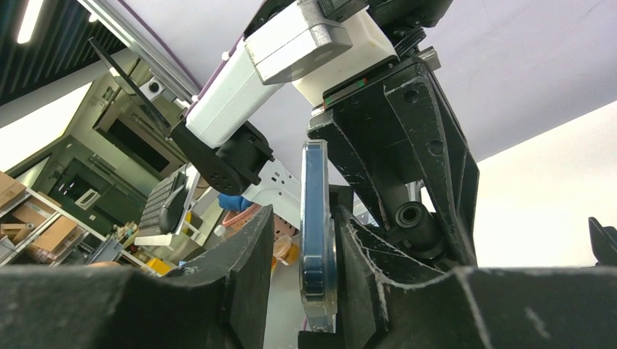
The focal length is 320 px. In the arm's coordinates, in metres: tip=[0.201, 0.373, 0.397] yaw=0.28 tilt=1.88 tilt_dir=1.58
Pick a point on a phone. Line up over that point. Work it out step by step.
Phone: pixel (315, 217)
Going straight down, the gripper lands: below the image
Error right in the image: about 0.015 m
Error up in the image: about -0.028 m (measured parallel to the ground, though from here the point appears above the landing spot)
Image right, in the arm's axes = (cos(yaw), sin(yaw)) = (cos(0.28), sin(0.28)) = (0.961, 0.276)
Image up, in the arm's axes = (-sin(yaw), cos(yaw)) = (-0.276, 0.961)
Move = error right * image right + error up * image up = 0.015 * (0.961, 0.276) + (-0.028) * (-0.276, 0.961) = (0.022, -0.023) m
Goal = tip + move = (0.201, 0.373) + (0.022, -0.023) = (0.223, 0.350) m
Length of the move = sqrt(0.022^2 + (-0.023)^2) = 0.032 m
Lined up already (within 0.02 m)? 0.032 >= 0.02, so no
